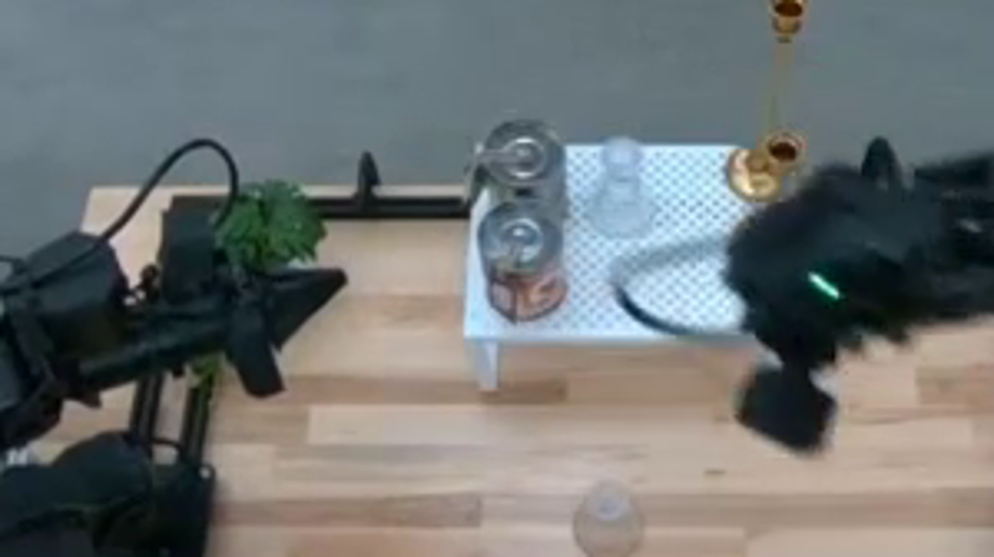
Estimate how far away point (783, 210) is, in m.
0.56
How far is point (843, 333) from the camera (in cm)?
64.3
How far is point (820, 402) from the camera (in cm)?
65.7
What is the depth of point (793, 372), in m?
0.65
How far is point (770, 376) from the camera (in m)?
0.65
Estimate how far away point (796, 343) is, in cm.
67.7
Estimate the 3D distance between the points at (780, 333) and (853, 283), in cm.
13.7
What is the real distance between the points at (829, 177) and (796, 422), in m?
0.16
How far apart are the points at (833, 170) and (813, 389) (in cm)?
14.6
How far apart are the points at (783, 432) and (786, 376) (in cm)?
3.5
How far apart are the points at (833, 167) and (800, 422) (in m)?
0.17
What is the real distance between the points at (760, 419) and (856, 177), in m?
0.17
